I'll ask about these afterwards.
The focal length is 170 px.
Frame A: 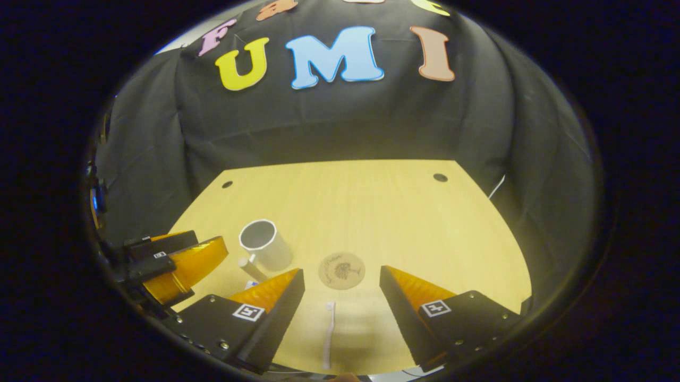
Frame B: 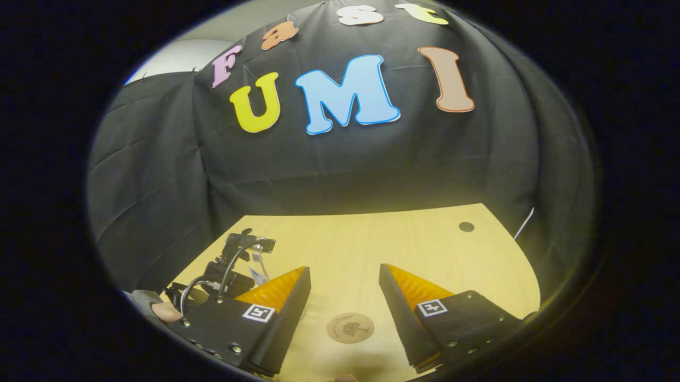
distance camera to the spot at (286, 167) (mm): 729
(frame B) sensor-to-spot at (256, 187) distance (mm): 814
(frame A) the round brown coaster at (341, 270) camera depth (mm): 297
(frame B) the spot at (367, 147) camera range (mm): 564
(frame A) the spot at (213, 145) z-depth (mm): 723
